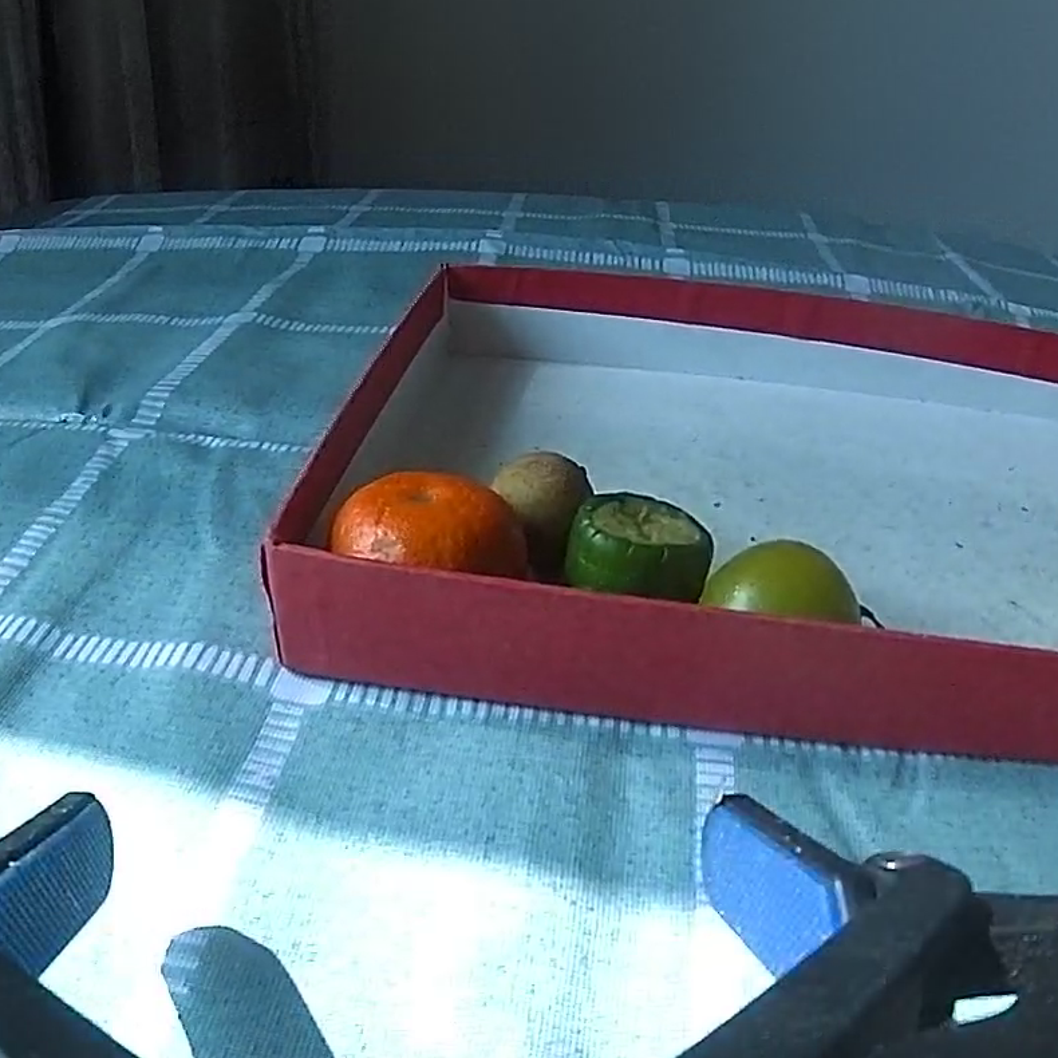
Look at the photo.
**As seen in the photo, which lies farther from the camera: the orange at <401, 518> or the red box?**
red box

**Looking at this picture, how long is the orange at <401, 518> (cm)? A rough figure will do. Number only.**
4

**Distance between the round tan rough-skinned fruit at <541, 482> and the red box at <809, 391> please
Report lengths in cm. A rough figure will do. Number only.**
15

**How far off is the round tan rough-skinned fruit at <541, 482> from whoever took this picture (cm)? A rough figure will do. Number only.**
23

